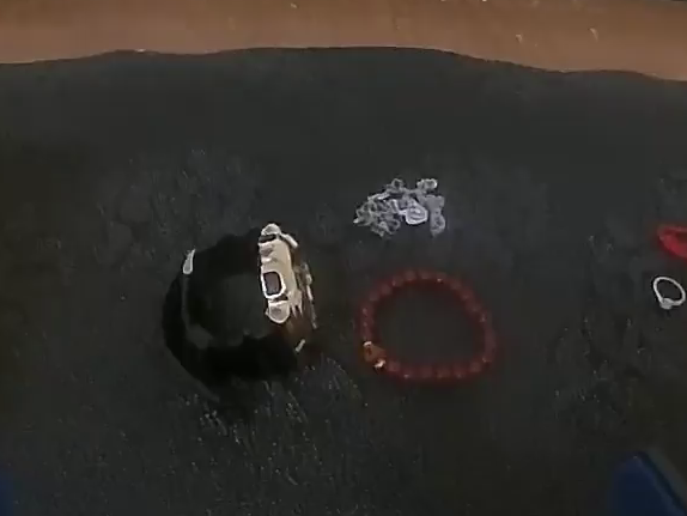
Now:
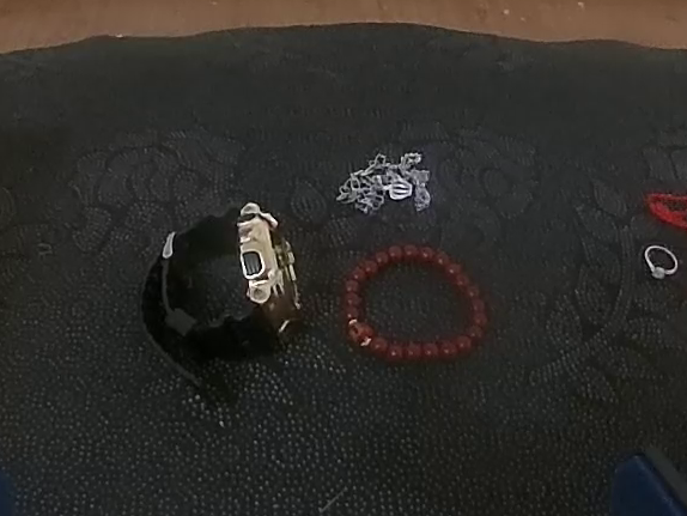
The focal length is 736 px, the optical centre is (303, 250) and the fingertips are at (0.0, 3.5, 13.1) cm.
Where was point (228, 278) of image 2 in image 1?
[247, 297]
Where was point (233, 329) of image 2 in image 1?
[251, 348]
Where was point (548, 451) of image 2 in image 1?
[554, 479]
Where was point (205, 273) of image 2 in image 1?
[224, 291]
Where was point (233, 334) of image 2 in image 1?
[251, 353]
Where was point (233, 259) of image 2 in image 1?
[253, 278]
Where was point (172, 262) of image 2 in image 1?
[192, 279]
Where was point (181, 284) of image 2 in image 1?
[200, 301]
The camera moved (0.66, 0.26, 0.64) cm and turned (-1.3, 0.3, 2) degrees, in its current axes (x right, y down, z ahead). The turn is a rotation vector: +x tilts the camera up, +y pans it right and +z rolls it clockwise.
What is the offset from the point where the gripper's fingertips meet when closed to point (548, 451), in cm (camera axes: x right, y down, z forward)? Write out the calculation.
Same point in image 1: (554, 479)
Lens distortion: too large to triangulate
Estimated depth: about 27.3 cm
Right of the camera: about 9.8 cm
Down from the camera: about 8.0 cm
Offset = (right, down, depth) - fingertips = (9.8, 8.0, 27.3) - (0.0, 3.5, 13.1) = (9.8, 4.5, 14.2) cm
Between the fingers? no
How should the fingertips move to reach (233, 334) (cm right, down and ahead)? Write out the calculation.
Same point in image 1: (251, 353)
Lens distortion: small
Without the rotation = (251, 353) rotated by (1.3, -0.3, -2) degrees = (251, 338)
Parallax in x = 251 - 233 = 18 px
Pixels from centre = 251 - 303 = -52 px
Depth = (focal length * move right - pixels from centre * move ahead) / parallax = (736 * 0.66 - (-52) * 0.64) / 18 = (485.76 - (-33.28)) / 18 = 519.04 / 18 = 28.8 cm
Right of the camera = (x - centre x) * depth / focal length = (233 - 303) * 28.8 / 736 = -2.7 cm
Down from the camera = (y - centre y) * depth / focal length = (334 - 250) * 28.8 / 736 = 3.3 cm
Offset = (right, down, depth) - fingertips = (-2.7, 3.3, 28.8) - (0.0, 3.5, 13.1) = (-2.7, -0.2, 15.7) cm
Between the fingers? no
